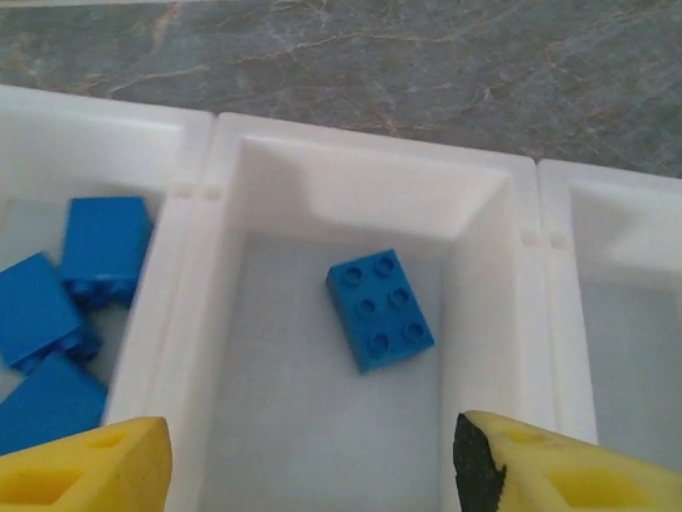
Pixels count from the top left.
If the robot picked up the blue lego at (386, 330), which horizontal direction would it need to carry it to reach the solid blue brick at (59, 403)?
left
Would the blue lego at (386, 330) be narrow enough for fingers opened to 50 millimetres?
yes
